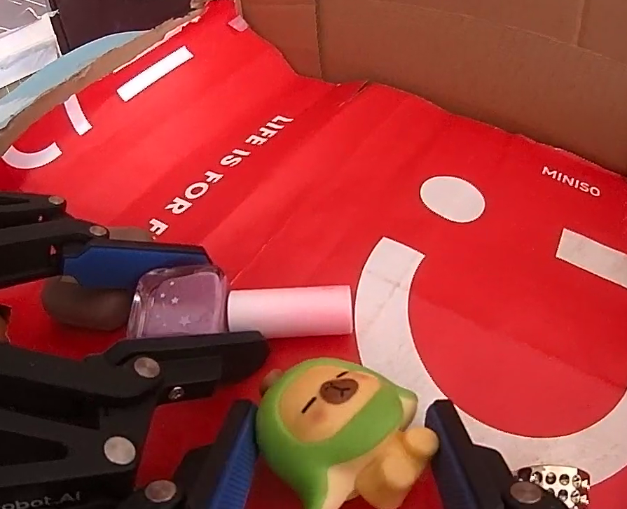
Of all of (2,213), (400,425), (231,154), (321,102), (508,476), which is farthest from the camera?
(321,102)

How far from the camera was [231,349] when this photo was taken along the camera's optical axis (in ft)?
0.418

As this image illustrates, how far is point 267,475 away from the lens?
121 millimetres

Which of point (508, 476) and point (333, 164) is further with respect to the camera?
point (333, 164)

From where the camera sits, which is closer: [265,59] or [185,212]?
[185,212]

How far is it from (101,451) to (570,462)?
5.39 inches

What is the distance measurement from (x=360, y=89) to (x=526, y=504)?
10.10 inches

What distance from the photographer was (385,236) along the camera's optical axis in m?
0.183

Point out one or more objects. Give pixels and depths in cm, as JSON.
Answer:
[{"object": "bottle", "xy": [180, 300], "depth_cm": 14.5}, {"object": "green hood", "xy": [334, 433], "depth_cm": 9.4}]

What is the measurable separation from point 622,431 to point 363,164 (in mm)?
172

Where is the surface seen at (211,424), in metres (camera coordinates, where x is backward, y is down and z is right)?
(-0.134, 0.057, -0.035)

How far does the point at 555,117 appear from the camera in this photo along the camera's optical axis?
0.209 meters

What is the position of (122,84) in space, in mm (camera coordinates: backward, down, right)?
(-237, -109, -120)

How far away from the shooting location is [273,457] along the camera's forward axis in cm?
9.8

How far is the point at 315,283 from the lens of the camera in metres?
0.169

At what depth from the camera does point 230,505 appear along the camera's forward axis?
0.262 feet

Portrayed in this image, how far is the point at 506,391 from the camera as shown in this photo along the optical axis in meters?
0.132
